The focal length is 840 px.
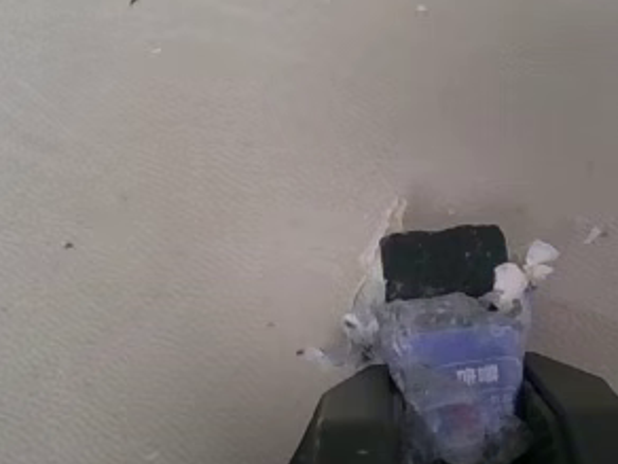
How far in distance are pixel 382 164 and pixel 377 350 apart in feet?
0.107

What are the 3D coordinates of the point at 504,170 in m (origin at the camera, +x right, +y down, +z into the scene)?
(0.027, -0.008, 0.113)

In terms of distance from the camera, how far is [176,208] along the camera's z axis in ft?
0.377

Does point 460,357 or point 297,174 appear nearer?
point 460,357

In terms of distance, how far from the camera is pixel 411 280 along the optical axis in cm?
9.3

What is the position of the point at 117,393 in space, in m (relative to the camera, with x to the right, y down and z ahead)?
(-0.023, 0.020, 0.103)

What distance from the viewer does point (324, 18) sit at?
129 mm

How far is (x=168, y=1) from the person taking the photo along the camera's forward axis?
13.4cm

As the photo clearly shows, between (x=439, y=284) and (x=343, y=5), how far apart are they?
5.6 cm

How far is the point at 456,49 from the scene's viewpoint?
0.124 metres

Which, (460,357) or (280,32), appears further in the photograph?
(280,32)

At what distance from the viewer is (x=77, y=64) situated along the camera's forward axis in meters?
0.130

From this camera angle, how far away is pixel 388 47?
125 millimetres

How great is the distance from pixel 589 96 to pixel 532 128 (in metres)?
0.010

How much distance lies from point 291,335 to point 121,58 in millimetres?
53

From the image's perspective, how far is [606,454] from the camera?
68mm

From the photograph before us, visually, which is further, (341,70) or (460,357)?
(341,70)

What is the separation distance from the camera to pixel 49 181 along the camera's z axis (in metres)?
0.119

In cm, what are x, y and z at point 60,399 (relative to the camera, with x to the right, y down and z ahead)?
(-3.0, 2.1, 10.3)

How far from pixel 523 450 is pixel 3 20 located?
10.4 centimetres
